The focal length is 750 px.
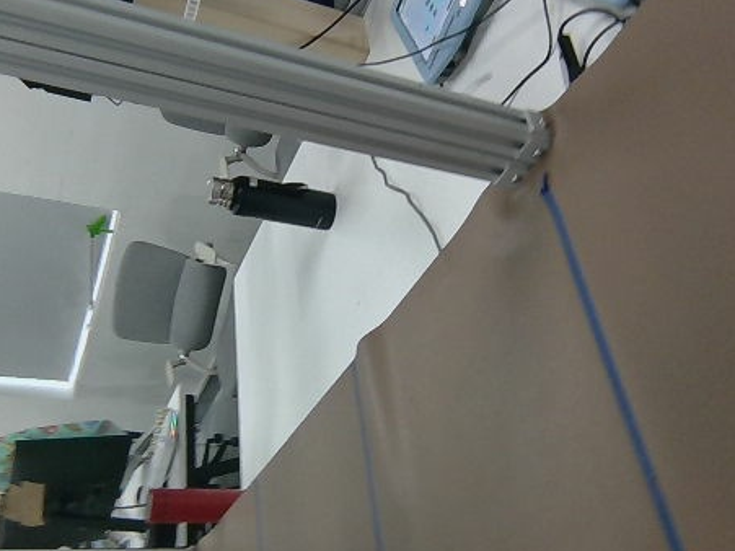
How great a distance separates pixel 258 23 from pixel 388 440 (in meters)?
0.757

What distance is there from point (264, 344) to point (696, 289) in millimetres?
1232

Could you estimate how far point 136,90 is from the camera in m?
0.533

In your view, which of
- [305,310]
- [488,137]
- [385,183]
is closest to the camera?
[488,137]

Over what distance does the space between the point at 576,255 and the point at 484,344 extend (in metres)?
0.140

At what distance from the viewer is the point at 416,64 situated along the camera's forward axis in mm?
1091

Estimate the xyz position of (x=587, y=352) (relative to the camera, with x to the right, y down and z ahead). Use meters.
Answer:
(0.168, 0.059, 0.574)

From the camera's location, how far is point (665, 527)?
48.5 cm

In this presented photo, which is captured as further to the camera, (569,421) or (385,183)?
(385,183)

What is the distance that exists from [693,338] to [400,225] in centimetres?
67.4

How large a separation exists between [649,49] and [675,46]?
0.98 inches

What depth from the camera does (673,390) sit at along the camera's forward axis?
0.496m

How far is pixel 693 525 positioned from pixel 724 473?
0.136 ft

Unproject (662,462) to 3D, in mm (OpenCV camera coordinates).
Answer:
(195, 123, 496)

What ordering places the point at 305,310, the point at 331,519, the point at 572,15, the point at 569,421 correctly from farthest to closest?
the point at 305,310
the point at 331,519
the point at 572,15
the point at 569,421

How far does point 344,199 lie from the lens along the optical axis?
1.345 m

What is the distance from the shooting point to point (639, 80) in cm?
56.2

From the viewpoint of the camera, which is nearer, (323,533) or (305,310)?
(323,533)

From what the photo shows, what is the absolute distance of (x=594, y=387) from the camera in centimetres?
56.4

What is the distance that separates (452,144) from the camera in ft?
2.037

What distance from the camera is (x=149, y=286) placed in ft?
10.389

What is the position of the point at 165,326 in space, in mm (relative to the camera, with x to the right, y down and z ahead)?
(-879, 224, 3268)

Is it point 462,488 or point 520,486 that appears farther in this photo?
point 462,488
